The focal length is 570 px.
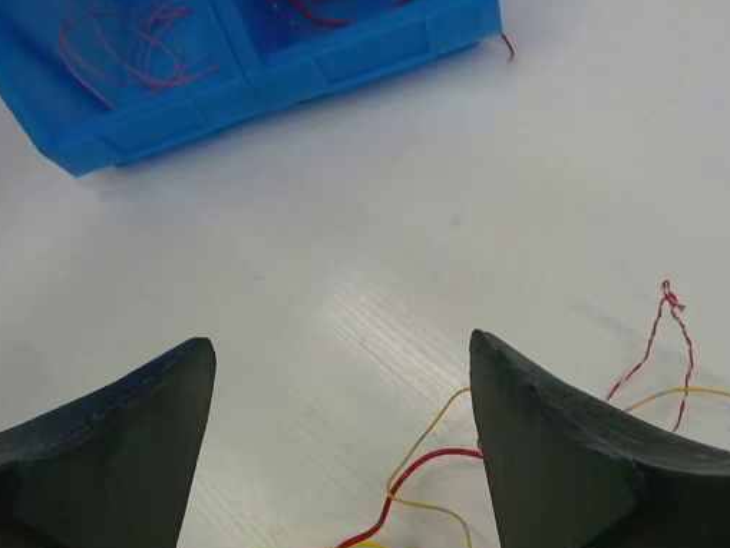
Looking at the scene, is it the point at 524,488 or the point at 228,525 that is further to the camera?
the point at 228,525

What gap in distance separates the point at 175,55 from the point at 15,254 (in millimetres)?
195

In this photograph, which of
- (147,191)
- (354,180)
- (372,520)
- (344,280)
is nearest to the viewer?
(372,520)

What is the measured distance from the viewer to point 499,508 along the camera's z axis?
11.9cm

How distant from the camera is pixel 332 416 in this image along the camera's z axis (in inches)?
11.77

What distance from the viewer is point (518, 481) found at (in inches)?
4.11

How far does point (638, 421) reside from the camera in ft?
0.290

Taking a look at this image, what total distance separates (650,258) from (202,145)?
11.67 inches

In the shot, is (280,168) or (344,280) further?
(280,168)

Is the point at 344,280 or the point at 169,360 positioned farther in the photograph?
the point at 344,280

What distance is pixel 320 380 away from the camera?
30.8 cm

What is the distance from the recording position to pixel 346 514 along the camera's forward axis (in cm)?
27.8

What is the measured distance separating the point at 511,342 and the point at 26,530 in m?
0.248

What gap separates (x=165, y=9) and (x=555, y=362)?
1.367ft

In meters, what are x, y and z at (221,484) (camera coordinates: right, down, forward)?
(-0.077, 0.113, 0.303)

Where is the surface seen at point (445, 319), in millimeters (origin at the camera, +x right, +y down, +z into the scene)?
(42, 24, 301)

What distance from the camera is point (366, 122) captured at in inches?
14.44

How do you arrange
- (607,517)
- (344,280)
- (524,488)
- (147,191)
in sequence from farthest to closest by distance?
(147,191), (344,280), (524,488), (607,517)

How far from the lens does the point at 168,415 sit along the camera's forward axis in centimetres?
11.3

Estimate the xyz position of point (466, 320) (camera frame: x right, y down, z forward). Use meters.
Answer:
(0.053, 0.024, 0.297)

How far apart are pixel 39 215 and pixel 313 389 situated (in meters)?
0.272

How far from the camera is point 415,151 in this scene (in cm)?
34.7

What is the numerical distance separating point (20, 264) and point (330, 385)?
268 millimetres
